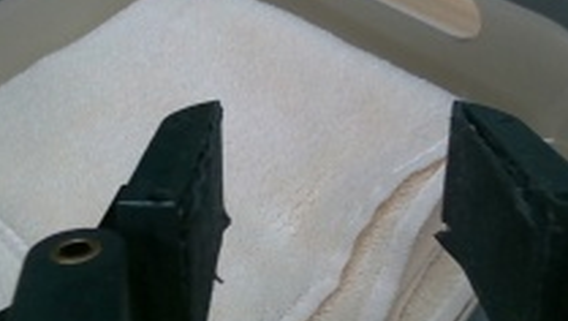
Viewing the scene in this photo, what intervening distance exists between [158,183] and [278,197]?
4.11 inches

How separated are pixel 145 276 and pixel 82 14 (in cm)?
18.8

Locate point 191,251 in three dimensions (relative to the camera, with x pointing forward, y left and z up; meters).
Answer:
(0.076, 0.012, -0.011)

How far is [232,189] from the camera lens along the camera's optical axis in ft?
0.59

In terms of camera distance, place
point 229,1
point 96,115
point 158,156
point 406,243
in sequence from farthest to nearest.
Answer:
point 229,1, point 96,115, point 406,243, point 158,156

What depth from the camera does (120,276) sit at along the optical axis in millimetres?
64

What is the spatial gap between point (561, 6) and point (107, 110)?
5.72 inches

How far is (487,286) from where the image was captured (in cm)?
8.8

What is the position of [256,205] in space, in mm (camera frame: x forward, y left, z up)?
(178, 8, -13)

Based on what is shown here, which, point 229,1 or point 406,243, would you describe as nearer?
point 406,243

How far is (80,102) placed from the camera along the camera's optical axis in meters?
0.20

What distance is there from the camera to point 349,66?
0.655 feet

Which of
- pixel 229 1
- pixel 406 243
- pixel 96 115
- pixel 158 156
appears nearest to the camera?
pixel 158 156

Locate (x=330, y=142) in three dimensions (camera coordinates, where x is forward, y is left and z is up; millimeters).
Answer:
(186, -15, 6)

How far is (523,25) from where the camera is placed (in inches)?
7.35

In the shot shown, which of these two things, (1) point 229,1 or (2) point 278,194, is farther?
(1) point 229,1

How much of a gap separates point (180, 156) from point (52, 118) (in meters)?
0.12

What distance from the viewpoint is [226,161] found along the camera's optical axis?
0.19 m

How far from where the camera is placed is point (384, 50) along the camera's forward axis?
0.24 meters

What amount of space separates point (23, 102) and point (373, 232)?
0.12 metres

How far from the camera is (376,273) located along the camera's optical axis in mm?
162

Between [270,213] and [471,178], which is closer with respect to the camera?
[471,178]

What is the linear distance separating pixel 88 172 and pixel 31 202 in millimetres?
18
